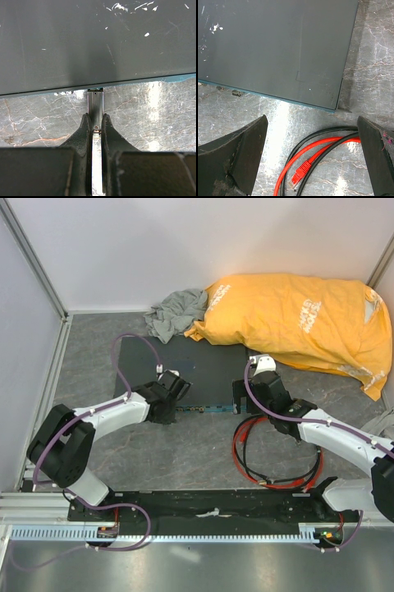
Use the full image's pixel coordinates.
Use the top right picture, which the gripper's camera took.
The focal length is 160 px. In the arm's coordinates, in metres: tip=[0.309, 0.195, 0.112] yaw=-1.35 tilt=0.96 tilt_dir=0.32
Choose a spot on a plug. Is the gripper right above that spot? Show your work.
Plug: pixel (300, 169)
Where the gripper would land: (321, 117)
Error right in the image: about -0.031 m
Error up in the image: about -0.075 m
Image right, in the arm's axes = (cos(yaw), sin(yaw)) = (cos(-1.35), sin(-1.35)) = (0.219, -0.976)
Image up, in the arm's axes = (-sin(yaw), cos(yaw)) = (0.976, 0.219)
Move = error right * image right + error up * image up = -0.031 * (0.219, -0.976) + (-0.075) * (0.976, 0.219) = (-0.080, 0.014) m
New position = tip + move = (0.309, 0.195) + (-0.080, 0.014) = (0.229, 0.209) m
Length of the move = sqrt((-0.080)^2 + 0.014^2) = 0.081 m
Lined up (within 0.02 m)? 0.081 >= 0.02, so no
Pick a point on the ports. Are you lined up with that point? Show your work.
Ports: pixel (235, 93)
Where the gripper would land: (321, 117)
Error right in the image: about -0.129 m
Error up in the image: about 0.037 m
Image right, in the arm's axes = (cos(yaw), sin(yaw)) = (cos(-1.35), sin(-1.35)) = (0.219, -0.976)
Image up, in the arm's axes = (-sin(yaw), cos(yaw)) = (0.976, 0.219)
Move = error right * image right + error up * image up = -0.129 * (0.219, -0.976) + 0.037 * (0.976, 0.219) = (0.008, 0.134) m
New position = tip + move = (0.309, 0.195) + (0.008, 0.134) = (0.317, 0.329) m
Length of the move = sqrt(0.008^2 + 0.134^2) = 0.134 m
Lined up (within 0.02 m)? 0.134 >= 0.02, so no
